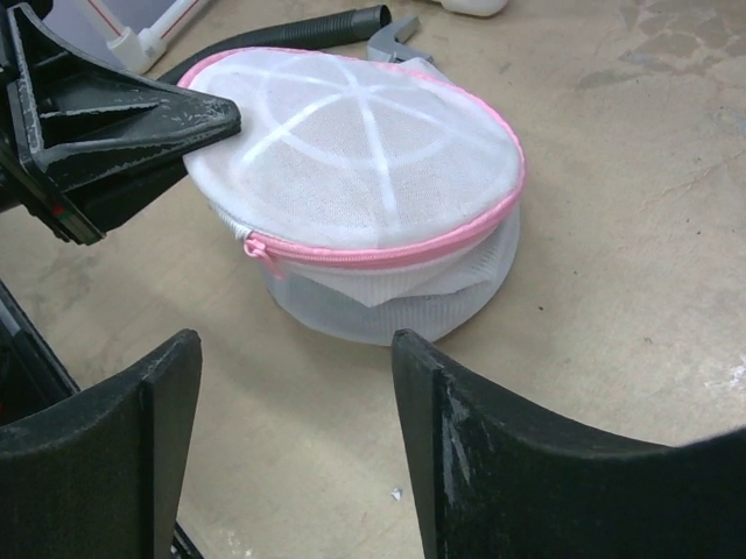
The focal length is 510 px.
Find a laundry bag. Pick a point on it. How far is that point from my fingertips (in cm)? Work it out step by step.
Where the fingertips would meet: at (295, 339), depth ~ 15.0 cm
Laundry bag: at (361, 185), depth ~ 20.2 cm
Ahead = object depth - fingertip depth = 20.2 - 15.0 = 5.2 cm
Right of the fingertips ~ 2.6 cm
Down from the fingertips ~ -5.6 cm
Distance = sqrt(ahead**2 + right**2 + down**2) = sqrt(5.2**2 + 2.6**2 + (-5.6)**2) = 8.1 cm
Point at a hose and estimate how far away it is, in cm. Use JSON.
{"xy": [317, 34], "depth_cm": 44.3}
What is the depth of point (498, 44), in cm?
36.2
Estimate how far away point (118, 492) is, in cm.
8.1
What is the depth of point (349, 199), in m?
0.20
